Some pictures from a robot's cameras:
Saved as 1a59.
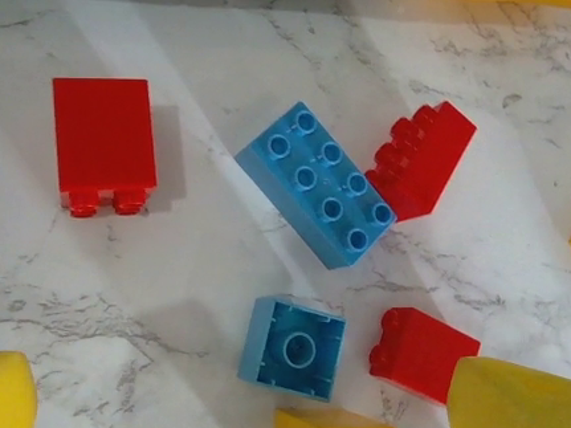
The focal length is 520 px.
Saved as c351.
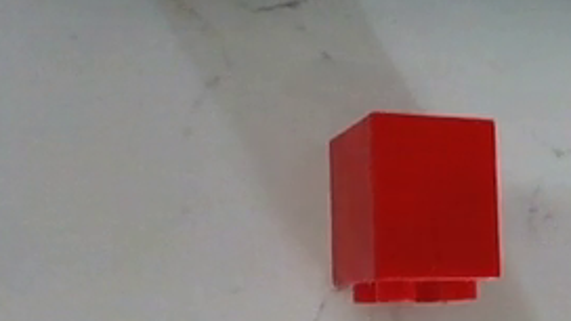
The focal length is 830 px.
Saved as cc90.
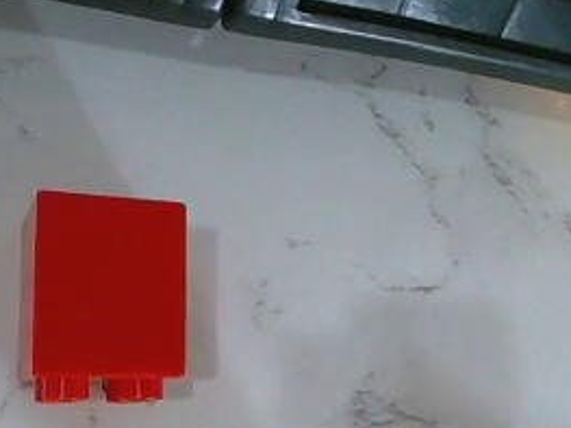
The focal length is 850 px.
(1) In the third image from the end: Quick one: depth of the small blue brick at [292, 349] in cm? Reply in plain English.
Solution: Along the camera's viewing axis, the small blue brick at [292, 349] is 20.0 centimetres out.
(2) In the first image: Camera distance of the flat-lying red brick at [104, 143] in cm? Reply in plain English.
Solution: The z-distance from the camera to the flat-lying red brick at [104, 143] is 17.1 centimetres.
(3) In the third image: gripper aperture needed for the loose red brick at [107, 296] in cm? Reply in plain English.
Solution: The loose red brick at [107, 296] measures 3.3 centimetres across.
